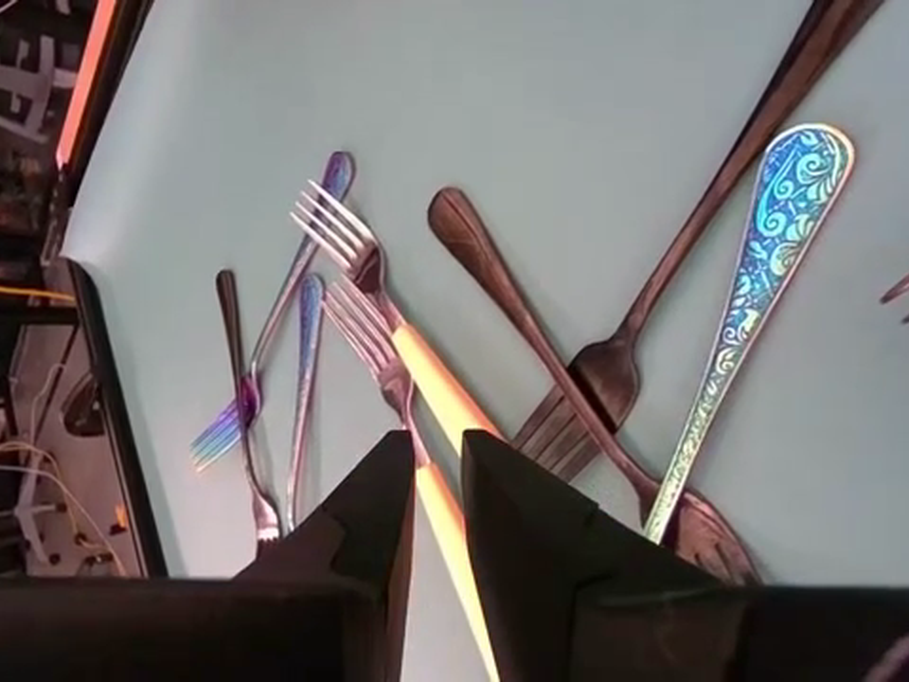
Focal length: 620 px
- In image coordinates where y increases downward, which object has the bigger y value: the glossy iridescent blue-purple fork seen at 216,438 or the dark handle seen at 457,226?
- The glossy iridescent blue-purple fork
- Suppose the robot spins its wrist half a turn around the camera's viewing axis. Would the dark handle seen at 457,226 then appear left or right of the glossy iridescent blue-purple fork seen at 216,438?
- Left
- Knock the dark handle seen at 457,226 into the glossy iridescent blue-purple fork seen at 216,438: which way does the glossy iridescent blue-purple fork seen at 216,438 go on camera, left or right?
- Left
